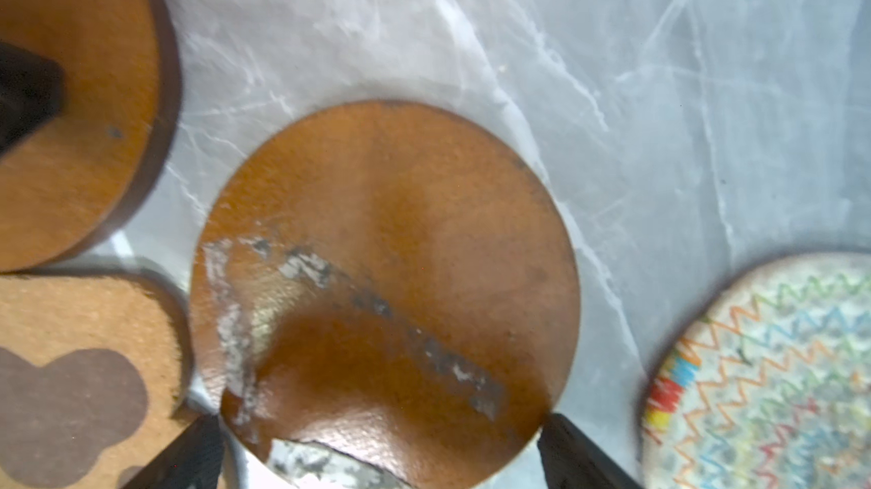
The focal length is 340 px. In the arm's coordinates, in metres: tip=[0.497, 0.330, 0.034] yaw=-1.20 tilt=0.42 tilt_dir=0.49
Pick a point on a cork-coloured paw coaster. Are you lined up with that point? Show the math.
Cork-coloured paw coaster: pixel (46, 363)
Going straight down, the gripper lands at: (382, 424)
Gap right in the picture ≈ -0.104 m
Gap up in the picture ≈ 0.014 m
Picture right, in the arm's axes = (cos(yaw), sin(yaw)) = (cos(-1.20), sin(-1.20)) = (0.362, -0.932)
Picture up, in the arm's axes = (-sin(yaw), cos(yaw)) = (0.932, 0.362)
Move = gap right · picture right + gap up · picture up = -0.104 · (0.362, -0.932) + 0.014 · (0.932, 0.362) = (-0.025, 0.102) m
New position = tip + move = (0.497, 0.330) + (-0.025, 0.102) = (0.472, 0.432) m
Distance to move = √((-0.025)² + 0.102²) = 0.105 m
Lined up (within 0.02 m)? 0.105 ≥ 0.02, so no
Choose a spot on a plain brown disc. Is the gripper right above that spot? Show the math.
Plain brown disc: pixel (385, 302)
Going straight down, the gripper lands at: (382, 424)
Gap right in the picture ≈ 0.001 m
Gap up in the picture ≈ 0.034 m
Picture right, in the arm's axes = (cos(yaw), sin(yaw)) = (cos(-1.20), sin(-1.20)) = (0.362, -0.932)
Picture up, in the arm's axes = (-sin(yaw), cos(yaw)) = (0.932, 0.362)
Move = gap right · picture right + gap up · picture up = 0.001 · (0.362, -0.932) + 0.034 · (0.932, 0.362) = (0.032, 0.011) m
New position = tip + move = (0.497, 0.330) + (0.032, 0.011) = (0.529, 0.341) m
Distance to move = √(0.032² + 0.011²) = 0.034 m
Lined up (within 0.02 m)? 0.034 ≥ 0.02, so no
